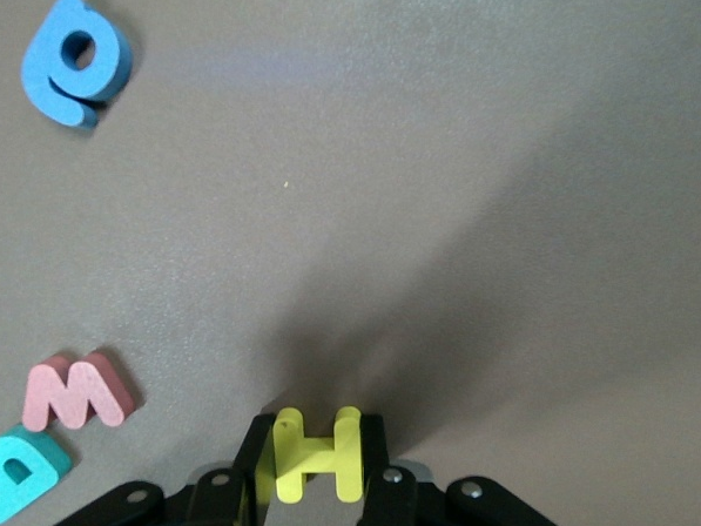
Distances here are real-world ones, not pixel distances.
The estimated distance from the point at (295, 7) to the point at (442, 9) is 4.3 centimeters.
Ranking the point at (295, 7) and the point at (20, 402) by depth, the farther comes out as the point at (20, 402).
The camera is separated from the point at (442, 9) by 13.2 centimeters.
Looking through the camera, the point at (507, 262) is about 14.4 centimeters away.
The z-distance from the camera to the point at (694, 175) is 13.7 centimeters.
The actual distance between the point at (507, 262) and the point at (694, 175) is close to 6.1 centimeters.
